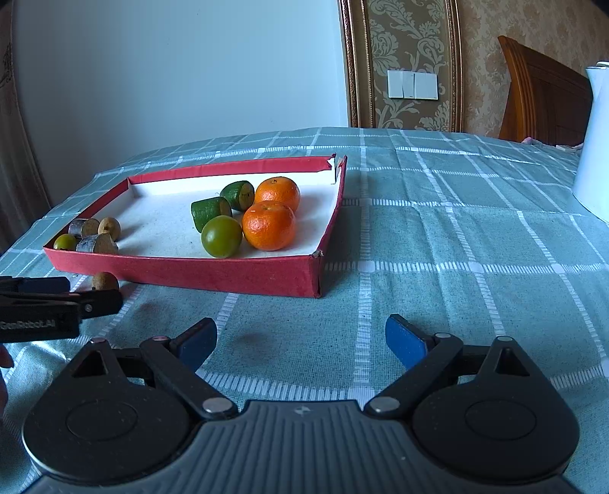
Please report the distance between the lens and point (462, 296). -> approx. 0.171 m
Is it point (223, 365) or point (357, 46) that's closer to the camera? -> point (223, 365)
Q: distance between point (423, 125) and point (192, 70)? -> approx. 0.754 m
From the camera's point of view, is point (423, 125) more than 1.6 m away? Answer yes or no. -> no
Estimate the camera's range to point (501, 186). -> approx. 0.307 m
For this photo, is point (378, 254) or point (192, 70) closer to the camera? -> point (378, 254)
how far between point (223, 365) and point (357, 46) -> approx. 0.841 m
